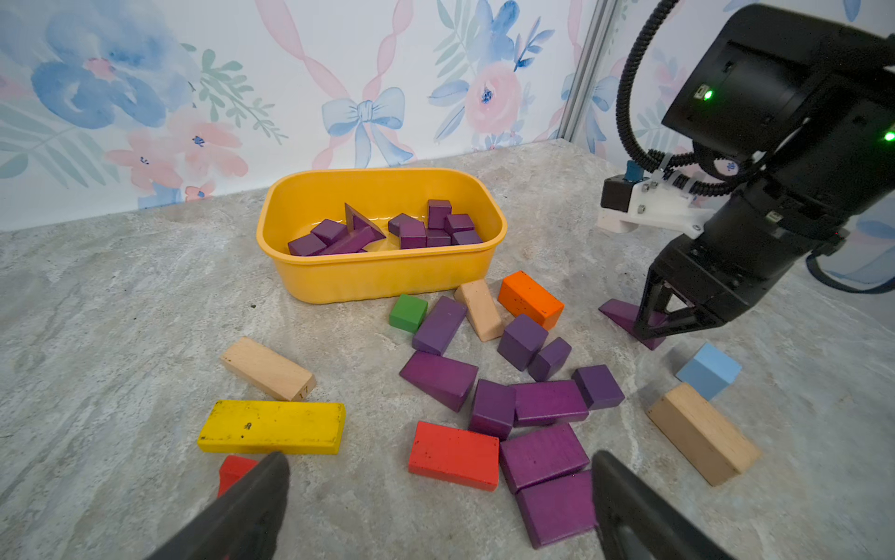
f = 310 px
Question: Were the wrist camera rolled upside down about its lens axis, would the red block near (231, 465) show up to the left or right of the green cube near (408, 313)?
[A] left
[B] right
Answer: B

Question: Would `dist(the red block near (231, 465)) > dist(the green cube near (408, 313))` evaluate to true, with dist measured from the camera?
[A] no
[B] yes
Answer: A

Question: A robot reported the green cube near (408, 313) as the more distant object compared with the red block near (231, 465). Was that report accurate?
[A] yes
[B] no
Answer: A

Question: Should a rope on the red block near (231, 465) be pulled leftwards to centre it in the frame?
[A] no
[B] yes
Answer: A

